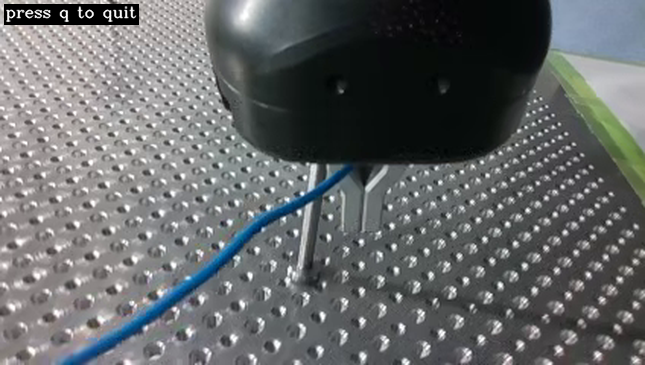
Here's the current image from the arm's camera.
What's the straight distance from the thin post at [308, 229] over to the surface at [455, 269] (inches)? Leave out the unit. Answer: 3.8
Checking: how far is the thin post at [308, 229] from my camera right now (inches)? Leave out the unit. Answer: 9.1
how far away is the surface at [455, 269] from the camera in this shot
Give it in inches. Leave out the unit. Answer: 10.6
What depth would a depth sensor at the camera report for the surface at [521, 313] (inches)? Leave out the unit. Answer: 9.8
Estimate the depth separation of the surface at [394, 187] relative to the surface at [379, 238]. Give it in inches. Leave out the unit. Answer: 1.9
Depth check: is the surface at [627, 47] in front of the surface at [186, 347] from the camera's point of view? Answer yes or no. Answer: no
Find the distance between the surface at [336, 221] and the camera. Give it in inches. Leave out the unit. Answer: 11.5
